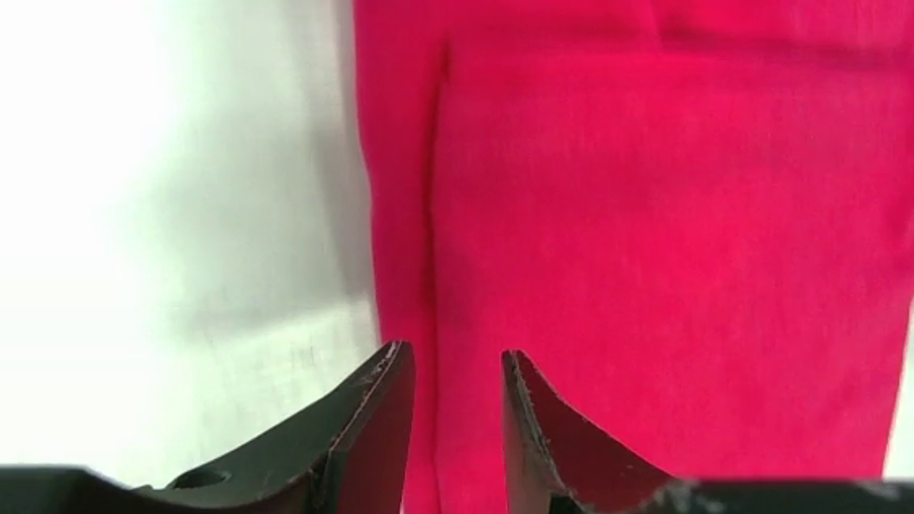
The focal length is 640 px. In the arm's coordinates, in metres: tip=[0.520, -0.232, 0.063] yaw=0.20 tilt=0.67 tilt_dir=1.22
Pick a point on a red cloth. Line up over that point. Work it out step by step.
Red cloth: at (709, 117)
Where the gripper would land: (409, 308)
Offset right in the image: about 0.095 m
Offset up in the image: about 0.051 m
Image right, in the arm's axes = (cos(yaw), sin(yaw)) = (cos(0.20), sin(0.20)) = (0.980, 0.199)
Image up, in the arm's axes = (-sin(yaw), cos(yaw)) = (-0.199, 0.980)
Move = offset right * image right + offset up * image up = 0.095 * (0.980, 0.199) + 0.051 * (-0.199, 0.980) = (0.083, 0.069) m
New position = tip + move = (0.520, -0.232) + (0.083, 0.069) = (0.603, -0.163) m
Length of the move = sqrt(0.083^2 + 0.069^2) = 0.108 m
Lined up to begin with (within 0.02 m)? 0.108 >= 0.02, so no
